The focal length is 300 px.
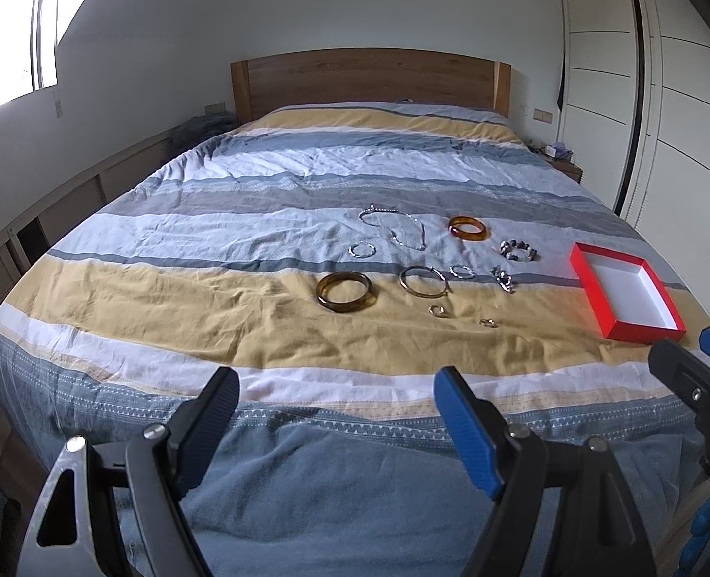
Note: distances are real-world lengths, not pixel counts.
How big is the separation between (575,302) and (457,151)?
34.58 inches

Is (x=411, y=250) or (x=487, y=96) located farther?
(x=487, y=96)

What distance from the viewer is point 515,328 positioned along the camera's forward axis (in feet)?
1.15

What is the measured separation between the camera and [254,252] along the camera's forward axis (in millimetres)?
475

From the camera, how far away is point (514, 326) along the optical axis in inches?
13.93

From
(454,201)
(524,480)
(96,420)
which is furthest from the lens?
(454,201)

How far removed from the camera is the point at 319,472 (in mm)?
190

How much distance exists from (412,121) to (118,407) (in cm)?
163.1

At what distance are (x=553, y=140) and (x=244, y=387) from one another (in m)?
2.52

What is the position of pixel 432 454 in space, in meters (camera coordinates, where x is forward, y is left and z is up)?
(0.202, -0.061, -0.127)

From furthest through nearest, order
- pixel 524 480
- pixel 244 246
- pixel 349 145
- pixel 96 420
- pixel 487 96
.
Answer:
pixel 487 96
pixel 349 145
pixel 244 246
pixel 96 420
pixel 524 480

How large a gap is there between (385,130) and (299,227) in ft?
3.44

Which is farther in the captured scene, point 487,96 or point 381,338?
point 487,96

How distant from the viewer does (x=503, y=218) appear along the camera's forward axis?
577mm

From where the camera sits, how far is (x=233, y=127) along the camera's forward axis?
1713 millimetres

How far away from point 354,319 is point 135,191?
85.8 cm

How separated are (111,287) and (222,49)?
6.546 ft

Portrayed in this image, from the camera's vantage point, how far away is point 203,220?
577 mm

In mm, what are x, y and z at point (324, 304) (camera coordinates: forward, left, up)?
(374, 37, -20)

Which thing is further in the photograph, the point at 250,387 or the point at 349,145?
the point at 349,145

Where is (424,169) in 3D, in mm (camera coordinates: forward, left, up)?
(853, -214, 360)

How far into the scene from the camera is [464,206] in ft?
2.05

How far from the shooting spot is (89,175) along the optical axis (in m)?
1.02
